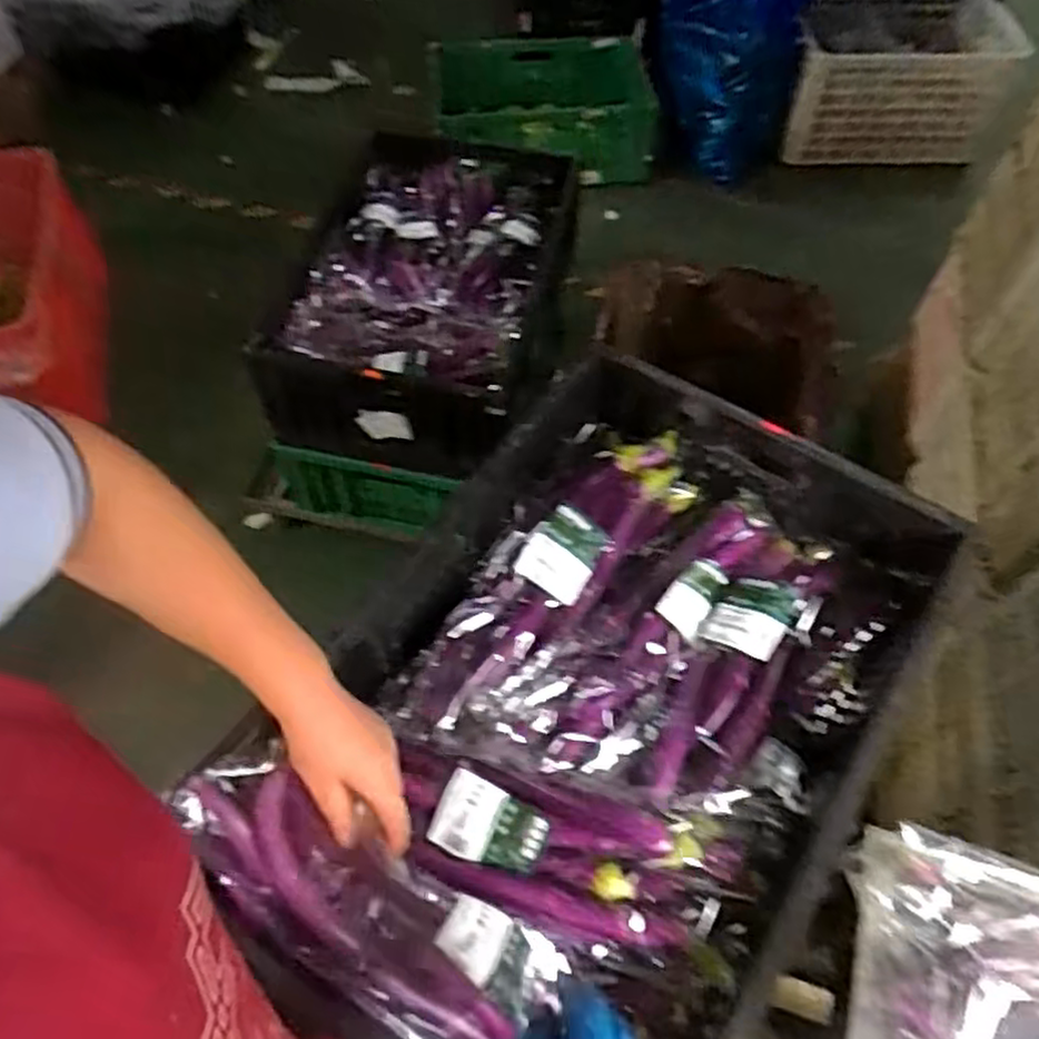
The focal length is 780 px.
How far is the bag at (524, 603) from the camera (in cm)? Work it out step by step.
Edges: (679, 438), (394, 725)
True size ≈ 38.2 cm
Size in the image = √((679 - 394)² + (725 - 438)²) = 404 px
Distance = focal length × true size / size in the image = 780 × 38.2 / 404 = 73.8 cm
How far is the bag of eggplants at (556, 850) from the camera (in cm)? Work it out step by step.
Edges: (411, 815), (721, 906)
True size ≈ 23.0 cm
Size in the image = √((721 - 411)² + (906 - 815)²) = 323 px
Distance = focal length × true size / size in the image = 780 × 23.0 / 323 = 55.5 cm
